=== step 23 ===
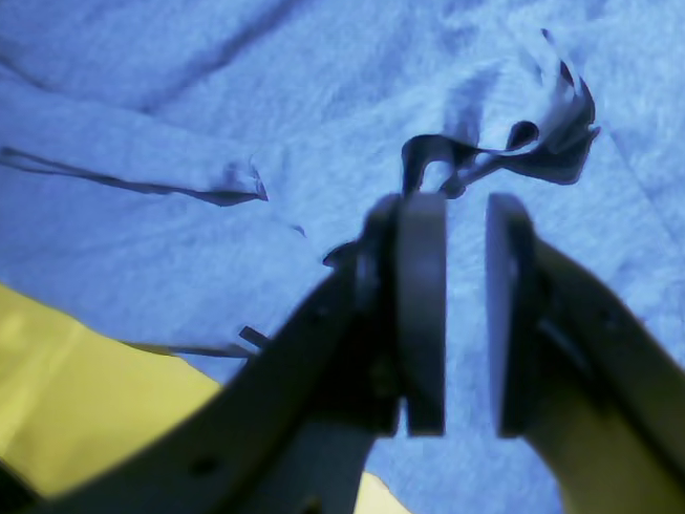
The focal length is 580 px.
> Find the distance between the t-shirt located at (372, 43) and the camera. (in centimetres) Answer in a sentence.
The z-distance from the camera to the t-shirt located at (372, 43) is 32.1cm.
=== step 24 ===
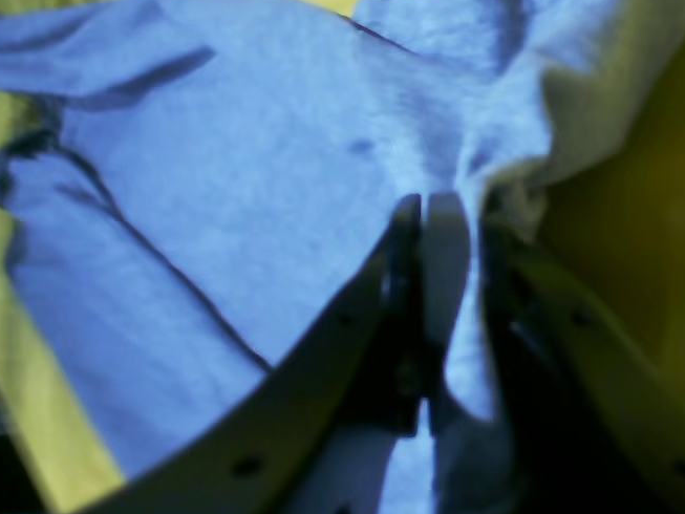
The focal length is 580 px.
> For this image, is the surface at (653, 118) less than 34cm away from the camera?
yes
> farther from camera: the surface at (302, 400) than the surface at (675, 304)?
no
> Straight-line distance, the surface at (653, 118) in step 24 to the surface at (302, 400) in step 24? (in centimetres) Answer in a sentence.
Between the surface at (653, 118) in step 24 and the surface at (302, 400) in step 24, the distance is 13.5cm.
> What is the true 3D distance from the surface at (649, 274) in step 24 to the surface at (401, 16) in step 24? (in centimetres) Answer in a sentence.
As the crow flies, the surface at (649, 274) in step 24 to the surface at (401, 16) in step 24 is 11.8cm.
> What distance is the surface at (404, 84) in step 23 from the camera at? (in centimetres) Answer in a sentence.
The distance from the camera to the surface at (404, 84) in step 23 is 30.0cm.
